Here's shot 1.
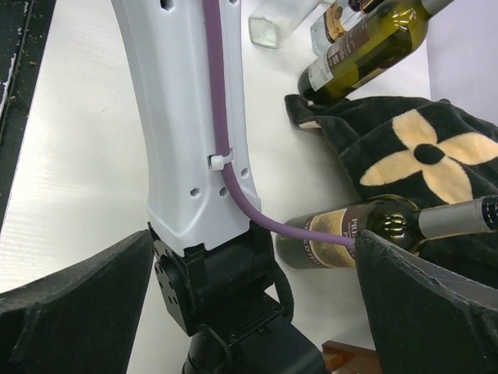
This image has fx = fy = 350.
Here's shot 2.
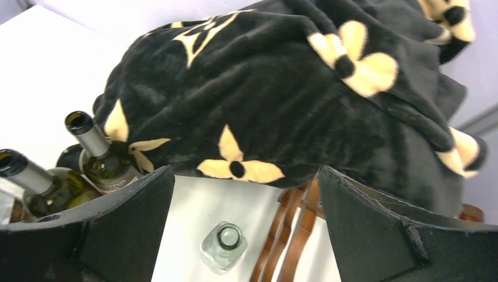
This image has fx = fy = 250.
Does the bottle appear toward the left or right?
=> left
